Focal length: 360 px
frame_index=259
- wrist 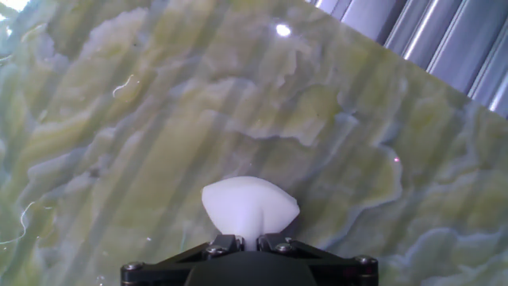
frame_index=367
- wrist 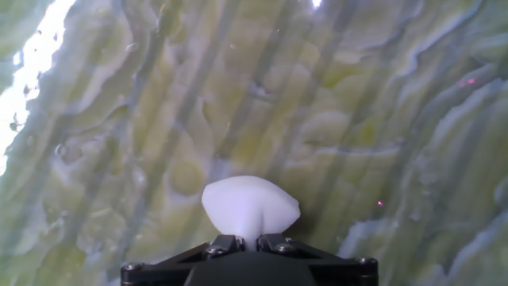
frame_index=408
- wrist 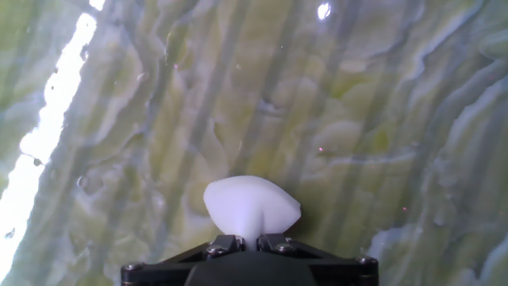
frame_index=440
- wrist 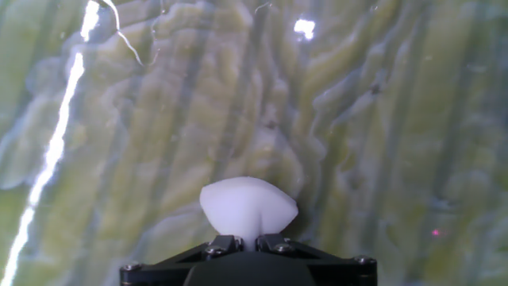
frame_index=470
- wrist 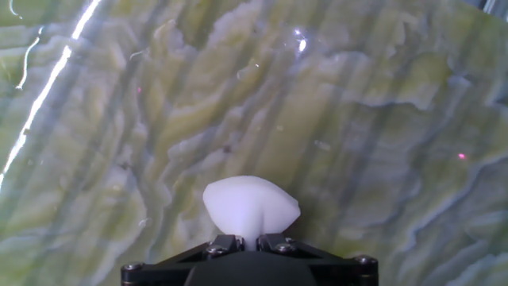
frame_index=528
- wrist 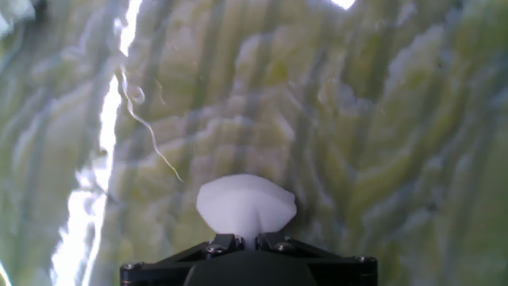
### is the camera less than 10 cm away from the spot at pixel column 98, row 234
no

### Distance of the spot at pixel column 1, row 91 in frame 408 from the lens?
about 25.6 cm

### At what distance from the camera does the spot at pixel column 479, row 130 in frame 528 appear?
about 24.1 cm

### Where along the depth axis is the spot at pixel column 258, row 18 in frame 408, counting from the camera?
about 24.1 cm

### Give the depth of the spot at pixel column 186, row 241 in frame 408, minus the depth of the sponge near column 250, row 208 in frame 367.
5.6 cm

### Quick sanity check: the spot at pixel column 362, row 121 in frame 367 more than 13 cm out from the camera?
yes

